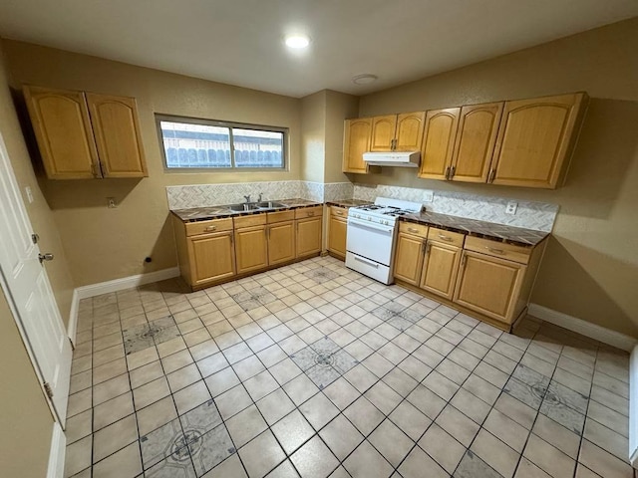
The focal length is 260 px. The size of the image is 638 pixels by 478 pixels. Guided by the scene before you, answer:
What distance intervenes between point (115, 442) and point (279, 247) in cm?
252

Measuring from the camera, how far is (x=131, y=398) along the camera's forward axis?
1.68 metres

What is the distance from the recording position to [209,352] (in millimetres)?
2092

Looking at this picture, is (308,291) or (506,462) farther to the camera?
(308,291)

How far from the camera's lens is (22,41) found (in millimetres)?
2180

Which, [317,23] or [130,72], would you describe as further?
[130,72]

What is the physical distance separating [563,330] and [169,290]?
4.17 m

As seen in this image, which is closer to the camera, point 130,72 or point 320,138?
point 130,72

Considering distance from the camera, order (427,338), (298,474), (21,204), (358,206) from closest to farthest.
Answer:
(298,474) < (21,204) < (427,338) < (358,206)

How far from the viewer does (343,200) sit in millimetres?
4184

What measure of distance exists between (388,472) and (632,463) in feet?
4.30

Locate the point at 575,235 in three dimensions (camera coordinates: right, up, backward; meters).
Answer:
(2.35, 0.03, -2.35)

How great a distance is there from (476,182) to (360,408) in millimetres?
2416

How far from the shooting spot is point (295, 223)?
3.74 m

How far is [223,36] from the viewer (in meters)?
2.11

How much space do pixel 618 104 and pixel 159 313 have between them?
440 cm

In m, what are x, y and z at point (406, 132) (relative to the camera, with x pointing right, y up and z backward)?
(1.06, 1.29, -3.13)

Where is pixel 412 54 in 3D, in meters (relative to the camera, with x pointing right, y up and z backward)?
(0.88, 1.75, -2.43)

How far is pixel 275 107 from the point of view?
379 centimetres

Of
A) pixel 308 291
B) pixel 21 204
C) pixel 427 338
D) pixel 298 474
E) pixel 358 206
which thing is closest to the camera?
pixel 298 474

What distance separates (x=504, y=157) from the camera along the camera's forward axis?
7.88ft

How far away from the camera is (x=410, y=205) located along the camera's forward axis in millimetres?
3459

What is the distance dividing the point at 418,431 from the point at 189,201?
3.32 meters
